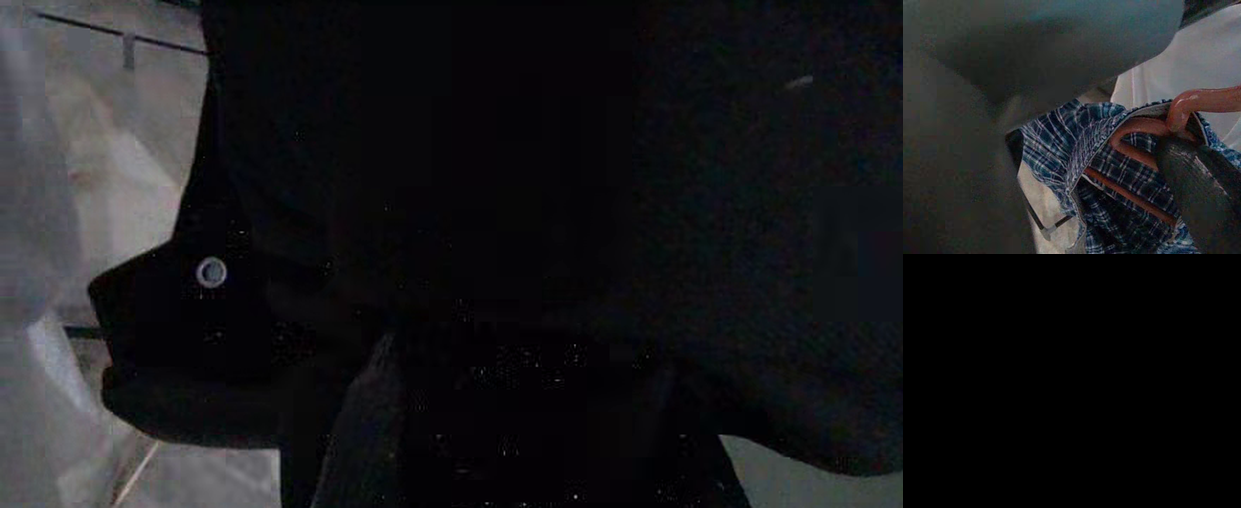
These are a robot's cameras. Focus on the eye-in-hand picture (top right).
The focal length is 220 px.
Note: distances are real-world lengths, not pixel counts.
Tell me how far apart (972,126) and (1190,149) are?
0.222 feet

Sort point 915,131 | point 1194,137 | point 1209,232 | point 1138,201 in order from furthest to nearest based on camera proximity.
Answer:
1. point 1138,201
2. point 1194,137
3. point 1209,232
4. point 915,131

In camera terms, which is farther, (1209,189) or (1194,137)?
(1194,137)

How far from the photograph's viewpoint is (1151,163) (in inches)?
3.87

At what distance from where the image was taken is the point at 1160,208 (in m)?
0.140

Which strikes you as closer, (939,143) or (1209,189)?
(939,143)

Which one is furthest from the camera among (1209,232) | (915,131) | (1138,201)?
(1138,201)

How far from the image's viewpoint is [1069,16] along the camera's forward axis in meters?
0.063

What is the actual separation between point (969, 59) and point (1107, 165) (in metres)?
0.123

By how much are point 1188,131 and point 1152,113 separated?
18mm

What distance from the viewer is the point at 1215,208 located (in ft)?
0.195

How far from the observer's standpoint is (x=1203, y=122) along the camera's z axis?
0.090 meters

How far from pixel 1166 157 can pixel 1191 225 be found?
0.024 metres

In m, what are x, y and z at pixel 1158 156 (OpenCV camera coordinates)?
(0.035, 0.012, 0.087)

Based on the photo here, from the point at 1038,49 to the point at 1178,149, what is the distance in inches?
2.34

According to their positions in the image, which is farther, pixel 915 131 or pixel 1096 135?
pixel 1096 135

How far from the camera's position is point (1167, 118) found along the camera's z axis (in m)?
0.086

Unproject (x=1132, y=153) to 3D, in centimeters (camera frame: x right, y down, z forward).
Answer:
(2.8, 1.3, 10.4)

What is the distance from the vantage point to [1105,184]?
158 millimetres

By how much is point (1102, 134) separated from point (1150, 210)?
0.248 feet

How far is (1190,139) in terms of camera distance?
0.290ft

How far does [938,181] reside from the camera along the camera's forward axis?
0.128 feet

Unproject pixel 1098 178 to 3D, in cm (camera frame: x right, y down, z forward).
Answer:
(1.8, 3.8, 15.8)
